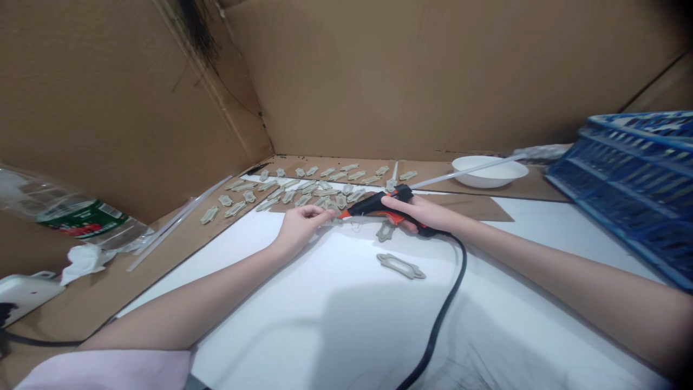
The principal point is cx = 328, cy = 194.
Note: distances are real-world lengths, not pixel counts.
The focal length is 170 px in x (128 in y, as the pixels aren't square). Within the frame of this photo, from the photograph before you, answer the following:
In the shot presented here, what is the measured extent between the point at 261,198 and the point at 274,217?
3.53 inches

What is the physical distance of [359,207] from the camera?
10.61 inches

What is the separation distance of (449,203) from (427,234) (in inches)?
5.31

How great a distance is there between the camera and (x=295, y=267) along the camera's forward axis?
24.5 centimetres

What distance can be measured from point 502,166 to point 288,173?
479 mm

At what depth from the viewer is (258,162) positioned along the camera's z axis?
59.1 centimetres

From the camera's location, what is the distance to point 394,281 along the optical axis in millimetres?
215

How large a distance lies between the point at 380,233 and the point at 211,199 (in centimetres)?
39.8

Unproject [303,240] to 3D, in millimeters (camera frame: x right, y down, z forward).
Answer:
(-35, 86, 243)

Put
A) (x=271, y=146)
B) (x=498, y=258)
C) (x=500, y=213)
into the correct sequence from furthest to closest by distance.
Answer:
(x=271, y=146)
(x=500, y=213)
(x=498, y=258)

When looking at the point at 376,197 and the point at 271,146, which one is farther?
the point at 271,146

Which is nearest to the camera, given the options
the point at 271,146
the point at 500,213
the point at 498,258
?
the point at 498,258

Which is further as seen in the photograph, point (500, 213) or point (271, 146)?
point (271, 146)

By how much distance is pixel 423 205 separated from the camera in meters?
0.237

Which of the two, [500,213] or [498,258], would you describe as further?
[500,213]

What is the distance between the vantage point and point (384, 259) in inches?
9.39

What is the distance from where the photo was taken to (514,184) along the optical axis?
1.156 ft

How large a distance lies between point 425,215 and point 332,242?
0.147 m

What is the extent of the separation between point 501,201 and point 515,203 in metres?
0.019

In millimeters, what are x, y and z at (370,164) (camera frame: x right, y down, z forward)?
(120, -116, 497)

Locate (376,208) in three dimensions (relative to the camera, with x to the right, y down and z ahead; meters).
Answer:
(0.074, 0.028, 0.263)

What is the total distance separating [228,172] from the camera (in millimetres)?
503

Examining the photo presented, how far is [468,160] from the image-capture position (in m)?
0.356
